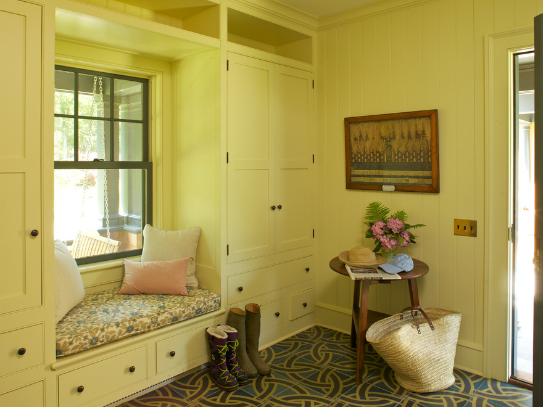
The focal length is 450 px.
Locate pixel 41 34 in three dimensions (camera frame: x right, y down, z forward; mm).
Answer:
(-1124, -827, 2218)

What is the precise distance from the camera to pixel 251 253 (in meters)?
3.32

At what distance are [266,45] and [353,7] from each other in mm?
836

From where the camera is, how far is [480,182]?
2882 millimetres

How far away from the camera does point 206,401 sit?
2652 mm

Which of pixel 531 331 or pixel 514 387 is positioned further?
pixel 531 331

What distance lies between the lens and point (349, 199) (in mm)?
3604

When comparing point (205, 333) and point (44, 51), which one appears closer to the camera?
point (44, 51)

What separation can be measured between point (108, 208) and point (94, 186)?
192 mm

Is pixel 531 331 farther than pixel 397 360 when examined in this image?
Yes

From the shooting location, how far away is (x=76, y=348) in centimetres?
239

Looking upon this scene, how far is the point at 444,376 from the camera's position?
274 cm

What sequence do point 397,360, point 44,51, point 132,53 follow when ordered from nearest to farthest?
point 44,51
point 397,360
point 132,53

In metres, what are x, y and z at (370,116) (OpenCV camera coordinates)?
(0.75, -0.66, 3.39)

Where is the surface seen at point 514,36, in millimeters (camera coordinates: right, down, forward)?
(1474, -1016, 2700)

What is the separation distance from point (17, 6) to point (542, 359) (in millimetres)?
2878

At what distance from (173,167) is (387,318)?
1904 mm

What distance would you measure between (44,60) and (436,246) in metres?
2.63

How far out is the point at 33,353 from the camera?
2.25 meters

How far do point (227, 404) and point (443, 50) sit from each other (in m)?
2.66

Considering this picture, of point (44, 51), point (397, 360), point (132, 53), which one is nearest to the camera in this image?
point (44, 51)

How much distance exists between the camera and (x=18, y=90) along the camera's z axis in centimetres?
217

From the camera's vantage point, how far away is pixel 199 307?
297 cm
